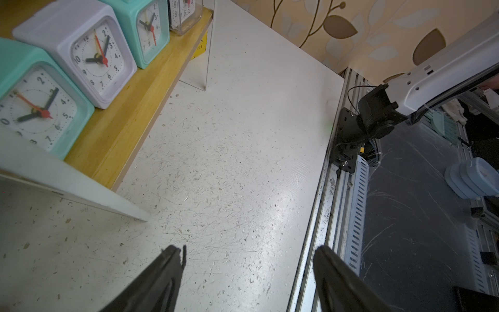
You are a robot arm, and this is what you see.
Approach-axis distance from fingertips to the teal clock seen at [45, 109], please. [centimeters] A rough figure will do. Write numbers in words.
six centimetres

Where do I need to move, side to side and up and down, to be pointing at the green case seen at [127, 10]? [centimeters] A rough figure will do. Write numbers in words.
ten centimetres left and twelve centimetres up

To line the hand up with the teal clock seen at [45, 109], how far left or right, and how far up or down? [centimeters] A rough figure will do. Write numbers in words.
fifteen centimetres left and six centimetres up

